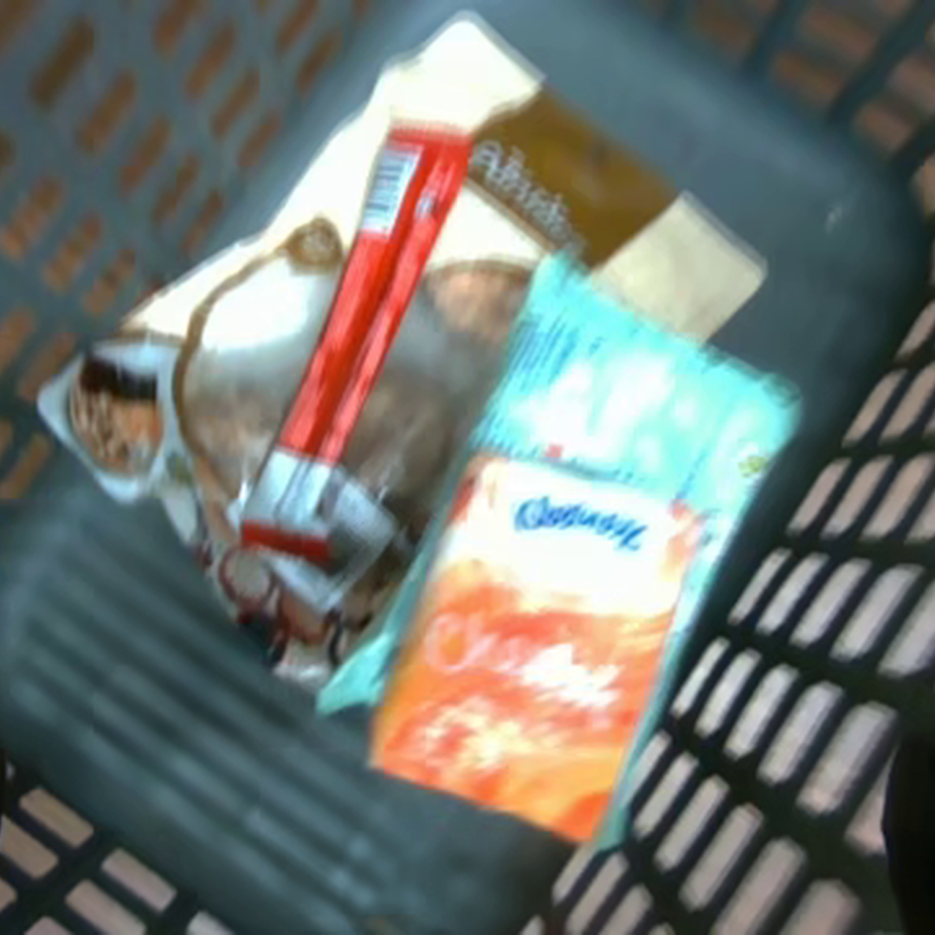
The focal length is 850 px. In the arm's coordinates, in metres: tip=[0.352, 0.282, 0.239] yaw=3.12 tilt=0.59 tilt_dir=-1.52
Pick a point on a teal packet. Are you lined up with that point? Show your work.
Teal packet: at (624, 403)
Spot straight below the gripper: (441, 683)
Gap right in the image ≈ 0.042 m
Gap up in the image ≈ 0.064 m
Image right, in the arm's axes = (cos(yaw), sin(yaw)) = (cos(3.12), sin(3.12)) = (-1.000, 0.022)
Image up, in the arm's axes = (-sin(yaw), cos(yaw)) = (-0.022, -1.000)
Move = gap right × image right + gap up × image up = 0.042 × (-1.000, 0.022) + 0.064 × (-0.022, -1.000) = (-0.043, -0.063) m
Target = tip + move = (0.352, 0.282) + (-0.043, -0.063) = (0.309, 0.219) m
Distance to move = √((-0.043)² + (-0.063)²) = 0.076 m
Lined up (within 0.02 m)? 0.076 ≥ 0.02, so no
